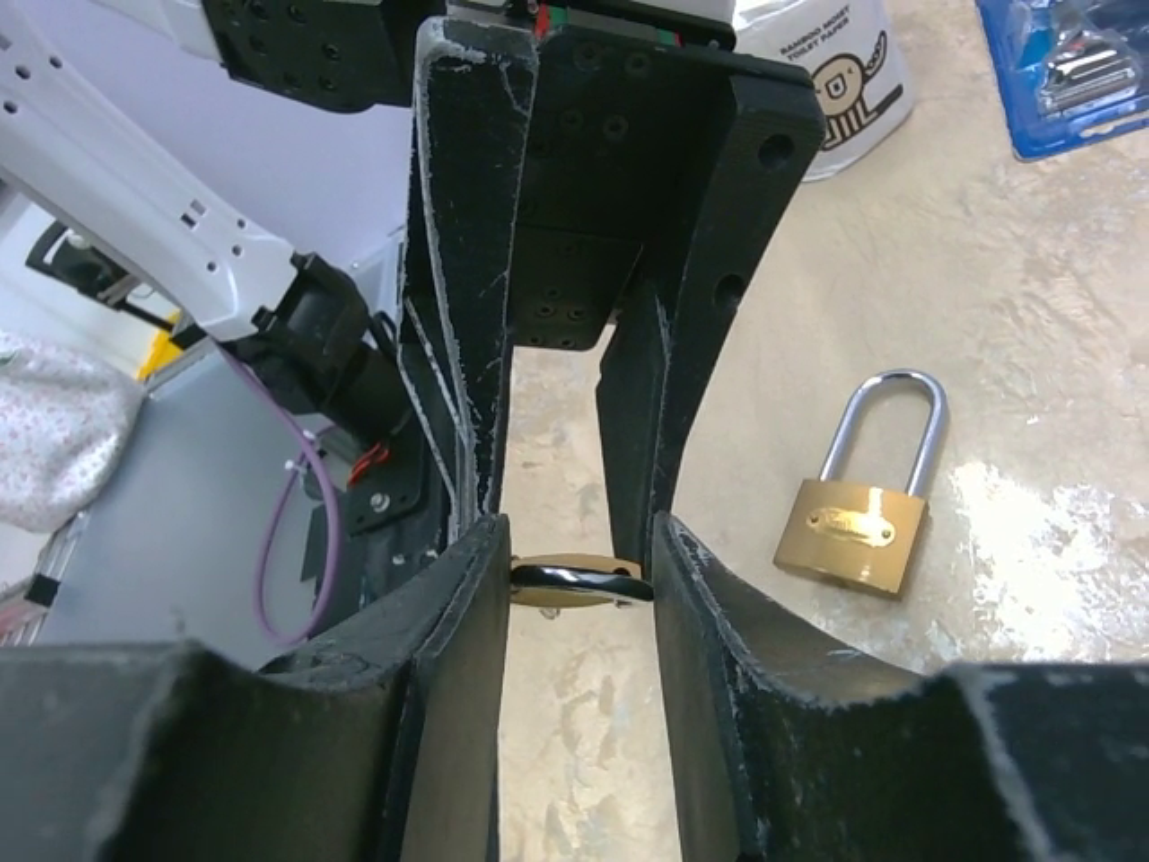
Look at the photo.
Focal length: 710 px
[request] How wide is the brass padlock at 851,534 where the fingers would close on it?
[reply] 0.048m.
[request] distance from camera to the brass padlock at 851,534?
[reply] 0.307m.
